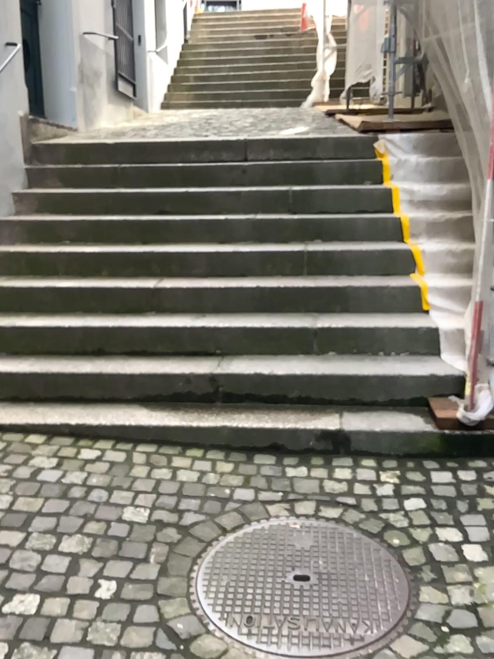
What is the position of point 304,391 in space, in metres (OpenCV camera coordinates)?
(0.28, 0.30, 3.33)

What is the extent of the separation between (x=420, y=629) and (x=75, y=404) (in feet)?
6.40

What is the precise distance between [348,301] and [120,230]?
5.37 ft

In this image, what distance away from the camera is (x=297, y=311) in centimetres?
382

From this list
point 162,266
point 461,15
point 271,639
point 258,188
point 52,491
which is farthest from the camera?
point 258,188

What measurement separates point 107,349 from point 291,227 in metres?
1.54

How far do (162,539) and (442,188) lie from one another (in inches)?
125

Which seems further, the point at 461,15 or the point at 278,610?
the point at 461,15

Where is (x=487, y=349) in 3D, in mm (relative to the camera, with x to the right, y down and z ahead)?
(1122, 95, 3224)

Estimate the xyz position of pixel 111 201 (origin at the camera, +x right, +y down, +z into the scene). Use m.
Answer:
(-0.94, -0.89, 4.79)

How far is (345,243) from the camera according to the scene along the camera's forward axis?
4.32 metres

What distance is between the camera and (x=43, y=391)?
3428 mm

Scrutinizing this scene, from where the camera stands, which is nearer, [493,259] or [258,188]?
[493,259]

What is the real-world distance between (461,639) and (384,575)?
0.36 m

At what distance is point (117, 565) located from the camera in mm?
2299

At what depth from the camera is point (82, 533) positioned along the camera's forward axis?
8.03 feet

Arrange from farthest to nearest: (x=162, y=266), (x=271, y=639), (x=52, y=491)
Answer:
(x=162, y=266), (x=52, y=491), (x=271, y=639)

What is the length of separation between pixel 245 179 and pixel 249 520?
2.96 metres

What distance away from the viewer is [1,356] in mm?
3652

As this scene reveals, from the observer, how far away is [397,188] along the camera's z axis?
4629mm

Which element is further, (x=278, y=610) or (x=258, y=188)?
(x=258, y=188)

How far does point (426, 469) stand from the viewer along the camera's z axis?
2.87 meters

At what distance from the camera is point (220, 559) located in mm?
2361
